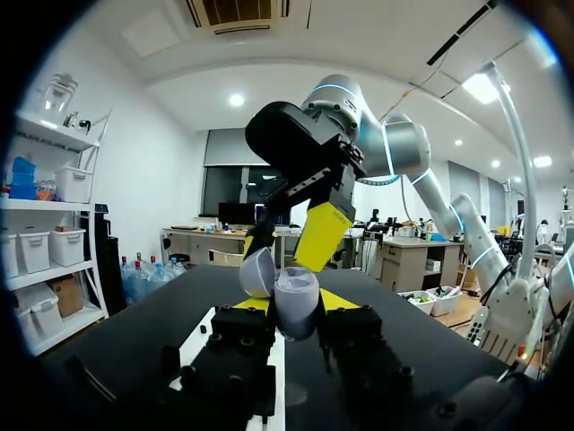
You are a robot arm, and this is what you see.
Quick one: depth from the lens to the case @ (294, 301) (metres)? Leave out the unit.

0.09

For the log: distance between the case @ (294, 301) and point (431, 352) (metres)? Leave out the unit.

0.30

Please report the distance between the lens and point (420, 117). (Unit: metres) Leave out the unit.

1.90

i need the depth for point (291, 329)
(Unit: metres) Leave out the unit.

0.09

